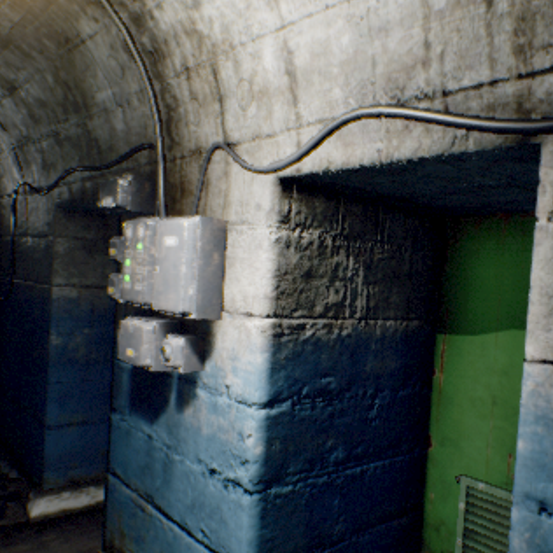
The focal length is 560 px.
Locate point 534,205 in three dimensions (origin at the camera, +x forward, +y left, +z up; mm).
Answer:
(2144, -1051, 290)

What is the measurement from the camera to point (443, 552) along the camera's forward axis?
2598 mm

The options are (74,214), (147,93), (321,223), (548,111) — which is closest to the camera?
(548,111)

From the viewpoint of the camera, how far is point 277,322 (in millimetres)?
2164

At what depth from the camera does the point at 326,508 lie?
2342 millimetres

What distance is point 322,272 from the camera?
2.28 meters

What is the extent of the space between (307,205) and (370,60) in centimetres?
68

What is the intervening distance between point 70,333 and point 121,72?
2.03 m

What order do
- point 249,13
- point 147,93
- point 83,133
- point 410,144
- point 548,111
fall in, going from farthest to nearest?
point 83,133, point 147,93, point 249,13, point 410,144, point 548,111

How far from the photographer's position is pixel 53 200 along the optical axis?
13.9ft

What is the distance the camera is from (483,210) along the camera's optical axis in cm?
242

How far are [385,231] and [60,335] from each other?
2.67 m

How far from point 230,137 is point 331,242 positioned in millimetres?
576

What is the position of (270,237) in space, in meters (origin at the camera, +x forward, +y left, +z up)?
(2.13, 0.01, 0.14)

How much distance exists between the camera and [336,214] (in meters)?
2.32

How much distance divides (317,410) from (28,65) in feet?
8.84

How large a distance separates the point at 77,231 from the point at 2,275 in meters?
1.46

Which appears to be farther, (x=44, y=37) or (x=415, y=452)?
(x=44, y=37)

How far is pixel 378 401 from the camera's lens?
2.50 m

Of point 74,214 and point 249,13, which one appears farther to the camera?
point 74,214

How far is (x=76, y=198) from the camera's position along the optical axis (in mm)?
3868

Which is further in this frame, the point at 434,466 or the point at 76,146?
the point at 76,146

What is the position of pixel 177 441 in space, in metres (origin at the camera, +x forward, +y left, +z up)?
(2.62, 0.43, -0.75)
